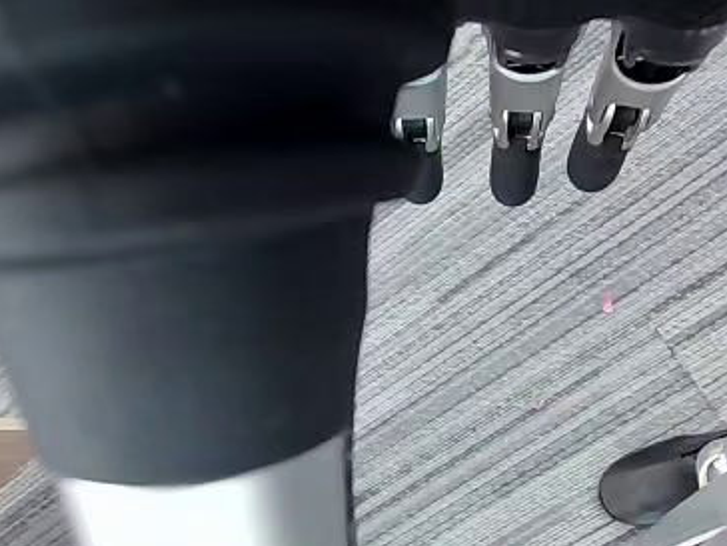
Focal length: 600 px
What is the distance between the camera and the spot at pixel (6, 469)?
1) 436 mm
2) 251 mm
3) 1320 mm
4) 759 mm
4) 759 mm
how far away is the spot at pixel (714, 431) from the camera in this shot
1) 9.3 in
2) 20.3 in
2) 20.3 in
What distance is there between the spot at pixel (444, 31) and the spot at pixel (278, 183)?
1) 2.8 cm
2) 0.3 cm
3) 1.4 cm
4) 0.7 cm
1) 2.8 cm
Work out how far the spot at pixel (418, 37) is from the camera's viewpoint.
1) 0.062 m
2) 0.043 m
1) 0.062 m
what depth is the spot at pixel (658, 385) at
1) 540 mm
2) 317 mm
1) 540 mm
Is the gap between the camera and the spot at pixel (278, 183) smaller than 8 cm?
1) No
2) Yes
2) Yes
